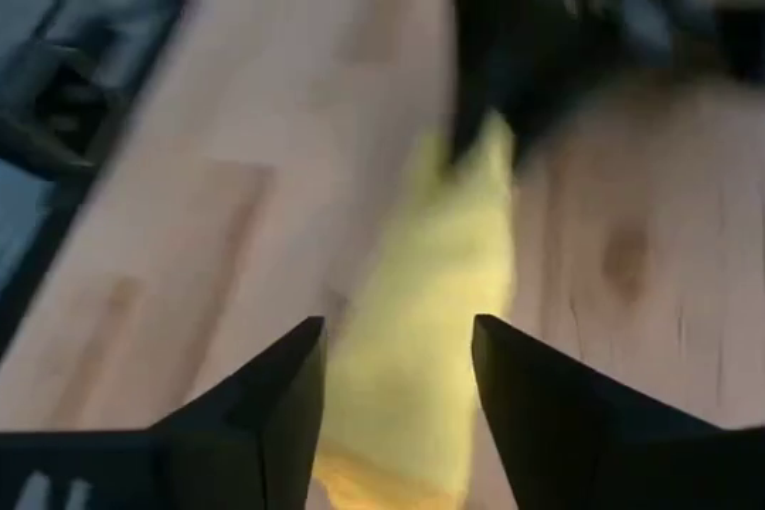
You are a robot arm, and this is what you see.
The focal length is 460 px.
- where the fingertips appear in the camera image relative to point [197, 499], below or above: above
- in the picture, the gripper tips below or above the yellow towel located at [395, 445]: above
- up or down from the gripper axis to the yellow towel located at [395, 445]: down
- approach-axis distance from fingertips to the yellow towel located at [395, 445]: 29 millimeters
